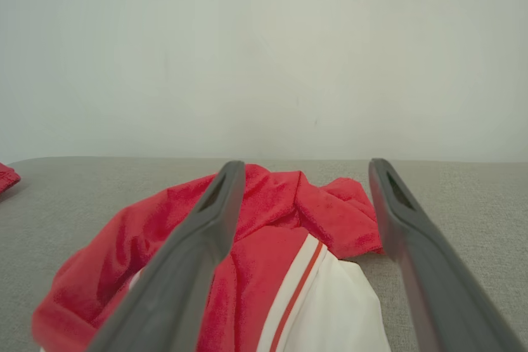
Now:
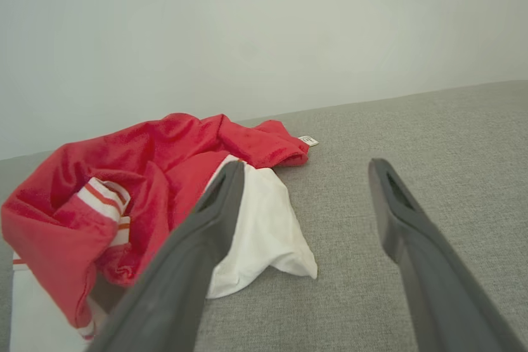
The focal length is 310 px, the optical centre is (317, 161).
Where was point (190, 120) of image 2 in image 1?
[264, 176]
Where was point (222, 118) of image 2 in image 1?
[299, 177]
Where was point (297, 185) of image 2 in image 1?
[385, 287]
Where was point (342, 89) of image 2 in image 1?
[417, 137]
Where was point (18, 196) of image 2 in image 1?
[56, 299]
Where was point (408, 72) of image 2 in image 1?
[497, 130]
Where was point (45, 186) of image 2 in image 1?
[92, 277]
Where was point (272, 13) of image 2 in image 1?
[356, 47]
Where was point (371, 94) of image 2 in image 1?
[450, 147]
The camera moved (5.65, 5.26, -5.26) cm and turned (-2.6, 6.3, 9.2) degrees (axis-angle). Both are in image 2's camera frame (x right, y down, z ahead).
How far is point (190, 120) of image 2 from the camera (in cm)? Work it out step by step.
Same point in image 1: (264, 176)
Lens distortion: small
Without the rotation = (264, 176) rotated by (2.6, -6.3, -9.2) degrees = (230, 173)
Disparity in y = 173 − 120 = 53 px
Pixels from centre = 173 − 161 = 12 px
Depth = (focal length × move down − pixels from centre × move ahead) / disparity = (310 × 5.26 − 12 × (-5.26)) / 53 = (1630.6 − (-63.12)) / 53 = 1693.72 / 53 = 32.0 cm
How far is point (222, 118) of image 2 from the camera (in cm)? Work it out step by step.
Same point in image 1: (299, 177)
Lens distortion: small
Without the rotation = (299, 177) rotated by (2.6, -6.3, -9.2) degrees = (266, 169)
Disparity in y = 169 − 118 = 51 px
Pixels from centre = 169 − 161 = 8 px
Depth = (focal length × move down − pixels from centre × move ahead) / disparity = (310 × 5.26 − 8 × (-5.26)) / 51 = (1630.6 − (-42.08)) / 51 = 1672.68 / 51 = 32.8 cm
